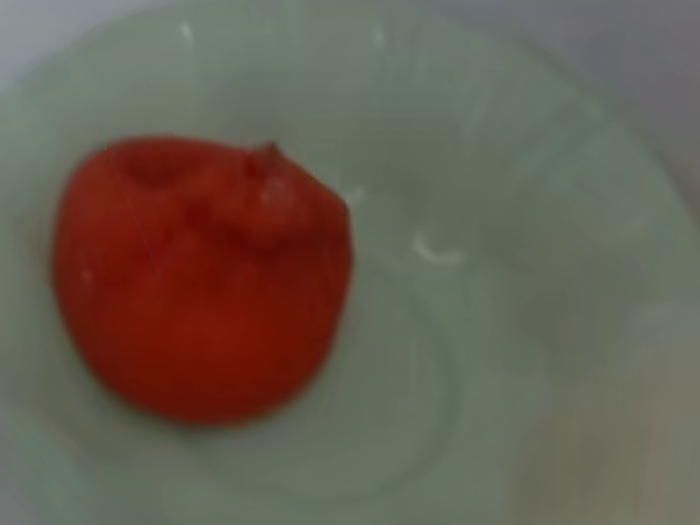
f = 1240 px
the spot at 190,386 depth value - 32.5 centimeters
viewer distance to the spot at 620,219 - 36.9 centimeters
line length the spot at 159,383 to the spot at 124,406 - 3.2 centimeters
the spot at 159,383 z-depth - 32.5 centimeters
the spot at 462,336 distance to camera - 38.7 centimeters
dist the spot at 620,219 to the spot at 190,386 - 13.5 centimeters
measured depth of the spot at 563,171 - 38.0 centimeters
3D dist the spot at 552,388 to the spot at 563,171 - 6.5 centimeters
